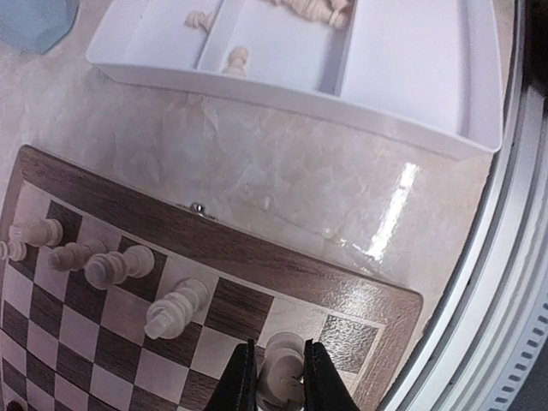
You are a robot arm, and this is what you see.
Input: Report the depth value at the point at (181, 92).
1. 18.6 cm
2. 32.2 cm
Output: 1
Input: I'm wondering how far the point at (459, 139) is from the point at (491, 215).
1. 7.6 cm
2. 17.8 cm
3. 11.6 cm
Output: 1
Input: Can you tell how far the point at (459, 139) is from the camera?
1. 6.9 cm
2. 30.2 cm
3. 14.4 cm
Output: 3
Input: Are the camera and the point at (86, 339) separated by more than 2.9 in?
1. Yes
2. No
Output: 1
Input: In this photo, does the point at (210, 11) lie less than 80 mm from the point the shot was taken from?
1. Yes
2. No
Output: 2
